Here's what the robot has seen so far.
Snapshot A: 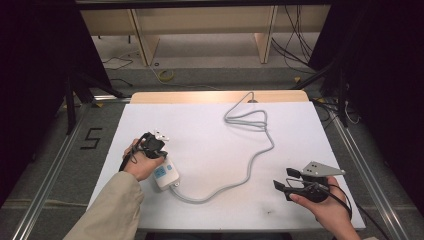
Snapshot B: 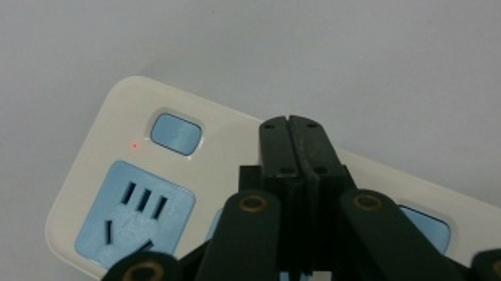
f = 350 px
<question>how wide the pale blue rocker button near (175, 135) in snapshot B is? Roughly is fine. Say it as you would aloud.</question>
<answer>One centimetre</answer>
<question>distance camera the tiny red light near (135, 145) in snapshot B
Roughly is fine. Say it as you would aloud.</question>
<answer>Thirteen centimetres</answer>
